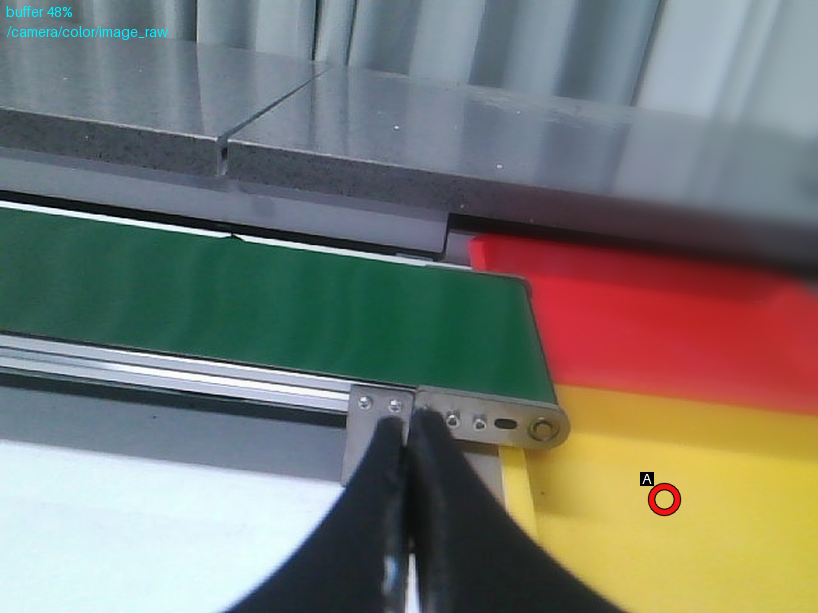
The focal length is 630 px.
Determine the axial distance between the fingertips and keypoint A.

Approximately 0.205 m

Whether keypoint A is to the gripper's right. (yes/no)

Yes

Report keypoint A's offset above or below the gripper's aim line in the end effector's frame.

Down: 0.171 m

